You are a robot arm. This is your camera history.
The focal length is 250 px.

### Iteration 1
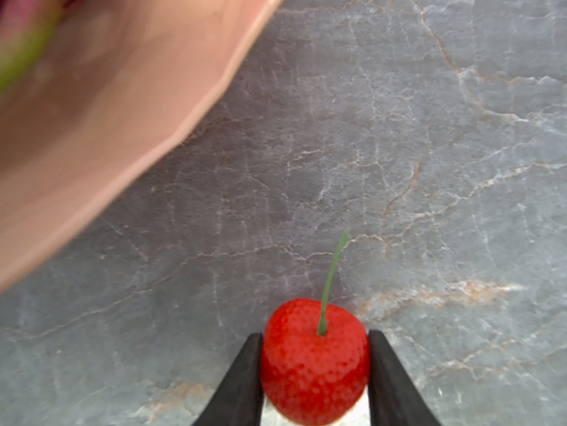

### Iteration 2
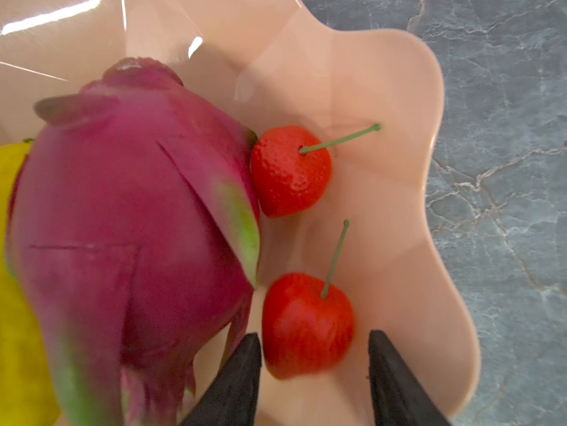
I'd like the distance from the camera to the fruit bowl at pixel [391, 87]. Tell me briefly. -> Around 87 mm.
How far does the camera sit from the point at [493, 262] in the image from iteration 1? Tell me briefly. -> That's 111 mm.
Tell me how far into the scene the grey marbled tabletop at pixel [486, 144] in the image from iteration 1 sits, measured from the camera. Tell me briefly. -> Its depth is about 114 mm.
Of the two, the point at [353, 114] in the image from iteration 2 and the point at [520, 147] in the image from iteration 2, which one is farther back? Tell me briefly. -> It's the point at [520, 147] in the image from iteration 2.
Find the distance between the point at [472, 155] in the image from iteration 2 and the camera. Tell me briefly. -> Looks like 138 mm.
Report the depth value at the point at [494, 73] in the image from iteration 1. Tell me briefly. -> Approximately 116 mm.
